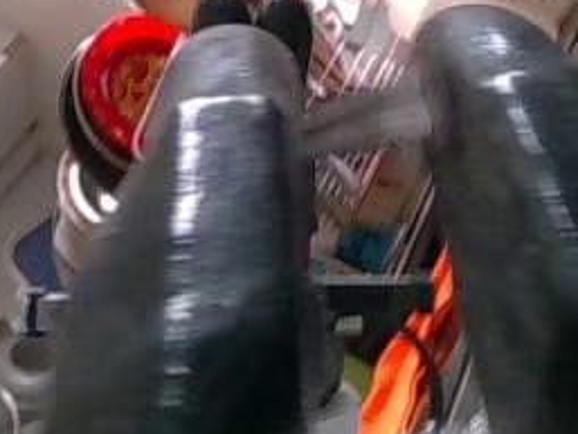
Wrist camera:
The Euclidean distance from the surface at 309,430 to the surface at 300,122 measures 1.1 inches.
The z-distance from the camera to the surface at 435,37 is 3.7 inches.
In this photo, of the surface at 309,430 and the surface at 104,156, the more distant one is the surface at 104,156.
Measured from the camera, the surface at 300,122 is 3.3 inches away.
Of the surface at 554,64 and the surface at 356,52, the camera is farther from the surface at 356,52.
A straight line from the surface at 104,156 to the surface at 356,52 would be 10.4 inches long.
